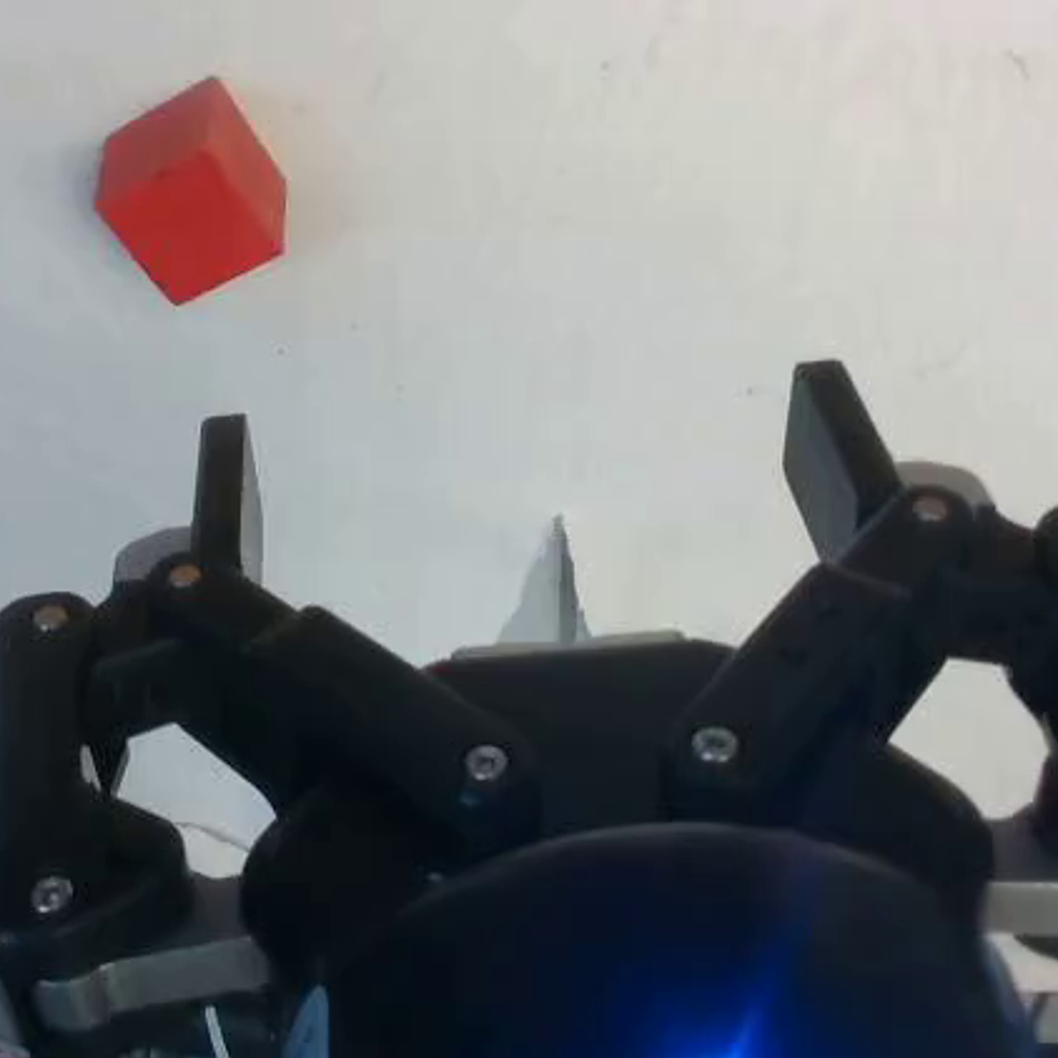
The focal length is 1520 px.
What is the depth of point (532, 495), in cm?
69.6
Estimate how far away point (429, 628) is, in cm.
75.8
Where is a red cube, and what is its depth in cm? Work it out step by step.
Pixel: (189, 189)
Endpoints: (144, 113), (236, 274)
Apparent size = √((236 - 144)² + (274 - 113)²) = 185 px
Physical size ≈ 6.8 cm
Depth = focal length × physical size / apparent size = 1520 × 6.8 / 185 = 55.9 cm
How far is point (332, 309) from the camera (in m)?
0.626
